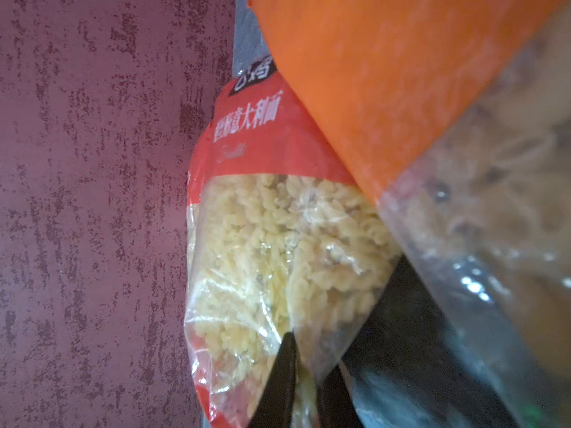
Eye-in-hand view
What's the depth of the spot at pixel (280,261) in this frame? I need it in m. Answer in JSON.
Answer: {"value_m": 0.102}
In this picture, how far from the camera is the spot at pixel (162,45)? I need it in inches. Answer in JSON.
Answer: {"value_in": 12.2}
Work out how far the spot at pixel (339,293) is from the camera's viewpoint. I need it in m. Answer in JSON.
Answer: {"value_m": 0.085}
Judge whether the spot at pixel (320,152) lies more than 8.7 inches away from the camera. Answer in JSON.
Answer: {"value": false}
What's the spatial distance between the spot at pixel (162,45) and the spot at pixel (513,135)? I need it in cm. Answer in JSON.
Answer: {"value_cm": 37.8}
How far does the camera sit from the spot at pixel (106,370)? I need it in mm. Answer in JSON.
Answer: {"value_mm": 340}
